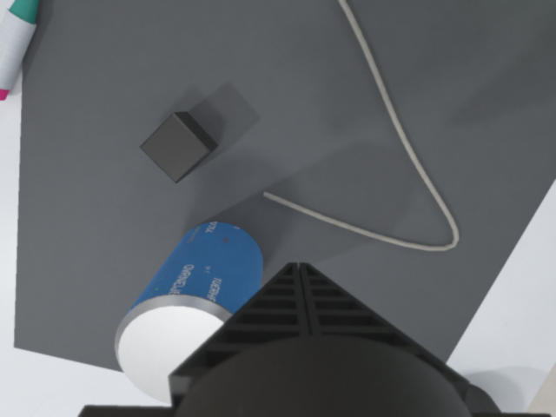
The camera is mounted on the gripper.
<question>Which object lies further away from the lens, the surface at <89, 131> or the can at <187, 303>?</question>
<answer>the surface at <89, 131></answer>
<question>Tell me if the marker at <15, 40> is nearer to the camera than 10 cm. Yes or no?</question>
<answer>no</answer>
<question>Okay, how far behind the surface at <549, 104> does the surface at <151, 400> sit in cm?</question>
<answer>9.5 cm</answer>
